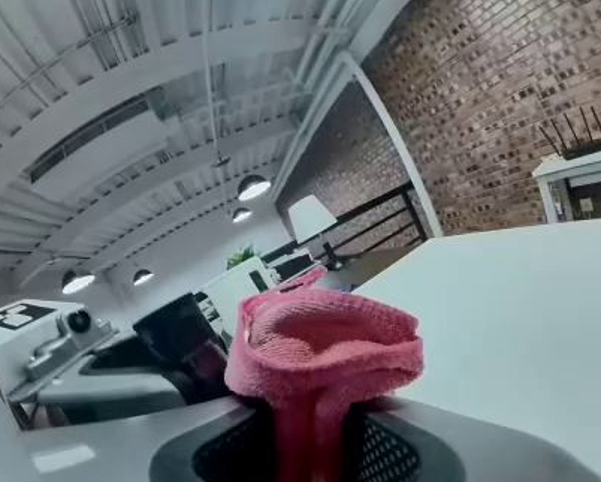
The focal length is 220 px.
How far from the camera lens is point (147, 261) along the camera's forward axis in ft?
14.50

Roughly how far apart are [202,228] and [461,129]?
4734 millimetres

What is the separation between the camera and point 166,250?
4.56 meters

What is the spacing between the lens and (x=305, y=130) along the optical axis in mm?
3685

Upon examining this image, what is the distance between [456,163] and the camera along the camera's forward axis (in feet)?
5.83

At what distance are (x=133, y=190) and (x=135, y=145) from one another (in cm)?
117.1

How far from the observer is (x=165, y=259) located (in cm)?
450.4

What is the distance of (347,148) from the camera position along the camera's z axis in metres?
3.06

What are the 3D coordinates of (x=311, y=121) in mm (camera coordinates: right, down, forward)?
(158, -1868, 3435)

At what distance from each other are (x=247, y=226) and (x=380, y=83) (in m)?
3.71

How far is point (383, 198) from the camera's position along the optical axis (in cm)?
221.0

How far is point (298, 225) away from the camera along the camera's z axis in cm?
108.4

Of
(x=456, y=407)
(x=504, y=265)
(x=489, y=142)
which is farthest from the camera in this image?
(x=489, y=142)

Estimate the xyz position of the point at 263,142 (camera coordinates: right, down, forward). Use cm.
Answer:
(-62.6, -167.6, 380.1)

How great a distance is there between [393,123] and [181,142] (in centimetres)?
277.1

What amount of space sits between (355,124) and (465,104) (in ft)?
4.72

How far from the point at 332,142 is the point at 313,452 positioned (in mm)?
3606

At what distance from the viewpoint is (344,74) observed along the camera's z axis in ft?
7.86

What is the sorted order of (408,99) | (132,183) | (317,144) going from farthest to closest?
(317,144), (132,183), (408,99)

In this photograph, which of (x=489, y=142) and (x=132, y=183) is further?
(x=132, y=183)

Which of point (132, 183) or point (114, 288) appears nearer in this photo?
point (132, 183)

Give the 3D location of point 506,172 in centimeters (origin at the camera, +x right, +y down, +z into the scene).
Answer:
(158.8, -60.3, 139.3)

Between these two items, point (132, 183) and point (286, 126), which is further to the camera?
point (286, 126)
